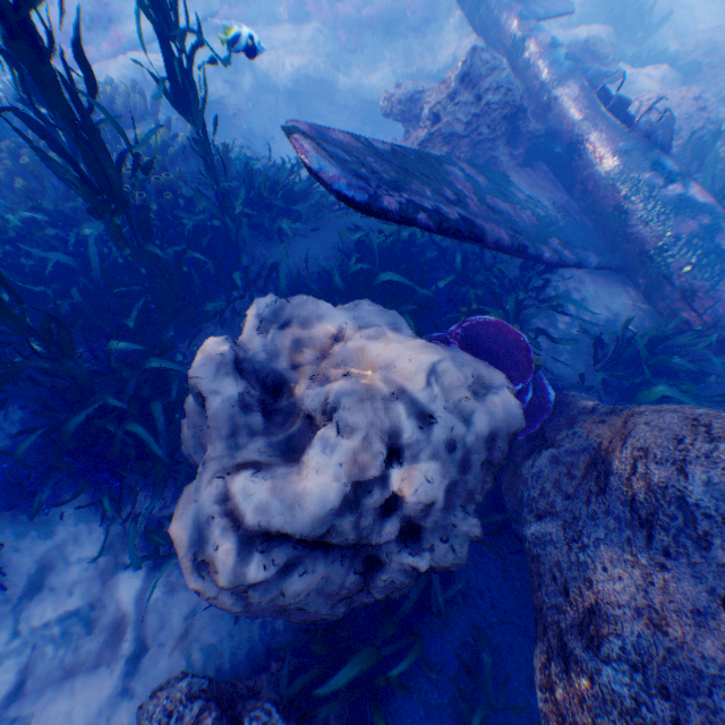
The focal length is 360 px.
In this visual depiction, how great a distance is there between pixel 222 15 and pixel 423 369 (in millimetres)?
18348

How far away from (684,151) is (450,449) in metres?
8.98

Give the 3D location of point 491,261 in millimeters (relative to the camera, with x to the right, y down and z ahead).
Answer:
(2300, -1814, 6484)

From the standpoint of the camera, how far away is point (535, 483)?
3.74 m

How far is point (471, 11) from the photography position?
8.95 m

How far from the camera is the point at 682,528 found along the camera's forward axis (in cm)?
279

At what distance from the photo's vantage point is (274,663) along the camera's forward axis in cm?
339

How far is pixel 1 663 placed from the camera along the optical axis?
3676 mm

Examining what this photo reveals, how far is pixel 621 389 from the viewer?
543 cm

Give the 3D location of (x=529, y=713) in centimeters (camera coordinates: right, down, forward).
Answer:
(166, 349, 361)

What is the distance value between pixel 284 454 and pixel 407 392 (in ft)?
3.81

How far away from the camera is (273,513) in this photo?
2.39 m

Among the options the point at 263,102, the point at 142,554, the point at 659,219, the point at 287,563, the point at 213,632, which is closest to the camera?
the point at 287,563

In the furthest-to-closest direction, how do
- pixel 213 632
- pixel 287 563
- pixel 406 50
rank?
pixel 406 50, pixel 213 632, pixel 287 563

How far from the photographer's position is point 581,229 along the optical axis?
6555 millimetres

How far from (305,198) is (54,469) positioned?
5.72 metres

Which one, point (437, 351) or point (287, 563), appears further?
point (437, 351)

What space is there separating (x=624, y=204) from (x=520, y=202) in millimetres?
1748

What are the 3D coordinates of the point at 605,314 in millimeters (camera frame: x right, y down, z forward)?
(3949, -782, 5891)

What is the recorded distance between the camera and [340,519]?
96.0 inches

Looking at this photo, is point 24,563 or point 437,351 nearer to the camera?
point 437,351

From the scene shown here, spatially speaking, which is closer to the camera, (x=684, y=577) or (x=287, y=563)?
(x=287, y=563)

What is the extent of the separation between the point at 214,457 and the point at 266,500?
768 mm
